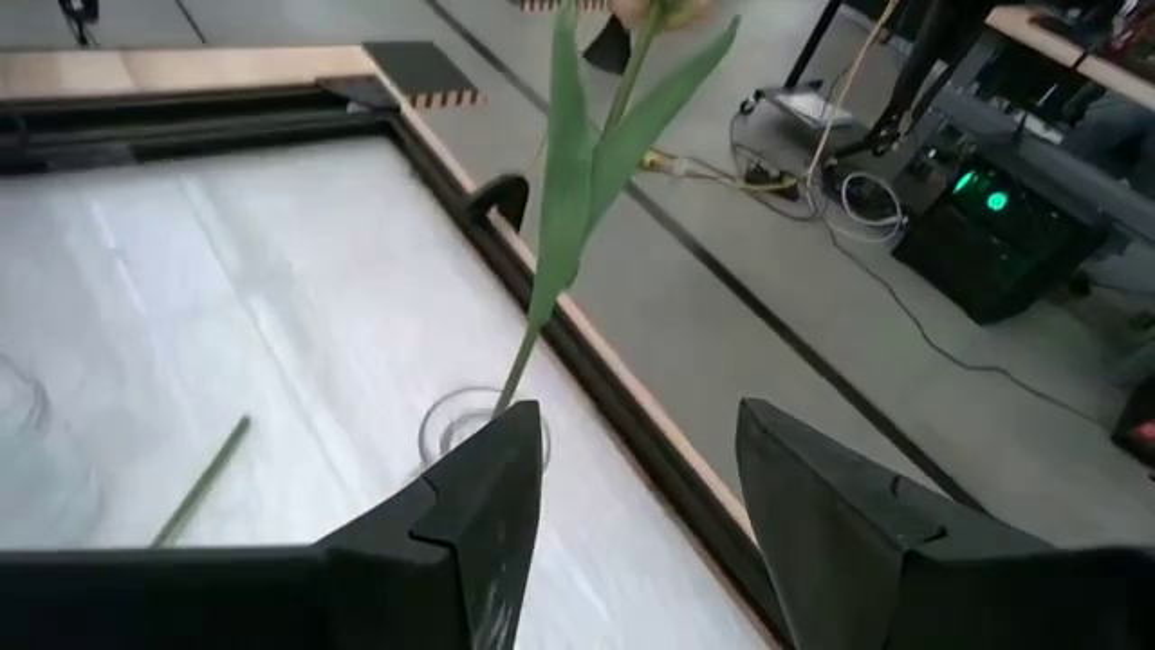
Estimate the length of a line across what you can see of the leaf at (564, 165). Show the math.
Actual size ~ 1.5 cm
Opposite edges: (545, 164), (590, 168)
Size in the image = sqrt((590 - 545)**2 + (168 - 164)**2) = 45 px
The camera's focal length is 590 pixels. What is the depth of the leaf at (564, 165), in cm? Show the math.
Distance from the camera = focal length * actual size / size in the image = 590 * 1.5 / 45 = 19.7 cm
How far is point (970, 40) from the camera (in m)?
2.28
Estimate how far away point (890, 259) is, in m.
2.41
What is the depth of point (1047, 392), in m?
2.03
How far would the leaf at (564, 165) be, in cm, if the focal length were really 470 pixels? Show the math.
Distance from the camera = focal length * actual size / size in the image = 470 * 1.5 / 45 = 15.7 cm
